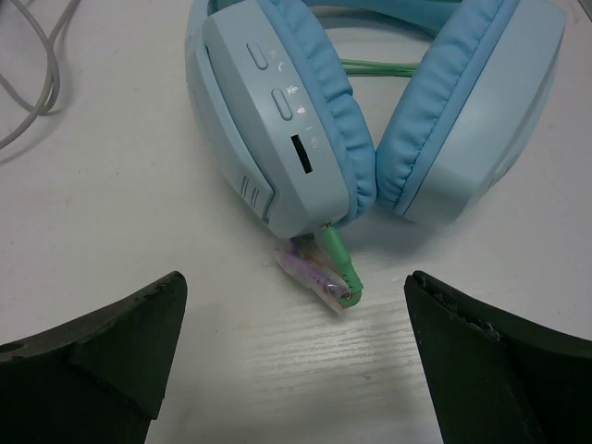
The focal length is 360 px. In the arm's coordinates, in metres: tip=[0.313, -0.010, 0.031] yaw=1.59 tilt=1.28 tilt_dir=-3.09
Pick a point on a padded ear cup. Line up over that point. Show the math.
Padded ear cup: pixel (437, 92)
Where the gripper would land: (302, 308)
Gap right in the picture ≈ 0.057 m
Gap up in the picture ≈ 0.060 m
Picture right, in the arm's axes = (cos(yaw), sin(yaw)) = (cos(1.59), sin(1.59)) = (-0.019, 1.000)
Picture up, in the arm's axes = (-sin(yaw), cos(yaw)) = (-1.000, -0.019)
Move = gap right × picture right + gap up × picture up = 0.057 × (-0.019, 1.000) + 0.060 × (-1.000, -0.019) = (-0.061, 0.056) m
Goal = tip + move = (0.313, -0.010) + (-0.061, 0.056) = (0.252, 0.046) m
Distance to move = √((-0.061)² + 0.056²) = 0.083 m
Lined up already (within 0.02 m)? 0.083 ≥ 0.02, so no
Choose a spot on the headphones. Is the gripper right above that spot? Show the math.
Headphones: pixel (276, 108)
Where the gripper would land: (302, 308)
Gap right in the picture ≈ -0.003 m
Gap up in the picture ≈ 0.057 m
Picture right, in the arm's axes = (cos(yaw), sin(yaw)) = (cos(1.59), sin(1.59)) = (-0.019, 1.000)
Picture up, in the arm's axes = (-sin(yaw), cos(yaw)) = (-1.000, -0.019)
Move = gap right × picture right + gap up × picture up = -0.003 × (-0.019, 1.000) + 0.057 × (-1.000, -0.019) = (-0.057, -0.004) m
Goal = tip + move = (0.313, -0.010) + (-0.057, -0.004) = (0.256, -0.014) m
Distance to move = √((-0.057)² + (-0.004)²) = 0.057 m
Lined up (within 0.02 m)? 0.057 ≥ 0.02, so no
